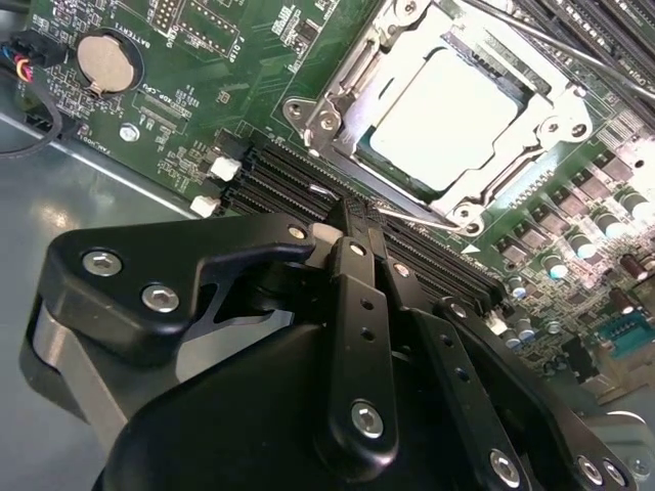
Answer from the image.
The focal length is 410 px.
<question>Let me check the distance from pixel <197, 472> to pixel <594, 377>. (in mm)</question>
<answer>219 mm</answer>
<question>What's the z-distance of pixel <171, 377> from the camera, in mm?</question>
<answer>69 mm</answer>
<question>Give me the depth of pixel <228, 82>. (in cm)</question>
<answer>15.2 cm</answer>
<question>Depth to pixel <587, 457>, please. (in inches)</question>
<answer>3.2 in</answer>
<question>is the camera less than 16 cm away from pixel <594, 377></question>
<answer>No</answer>
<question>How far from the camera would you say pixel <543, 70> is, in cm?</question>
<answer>14.2 cm</answer>
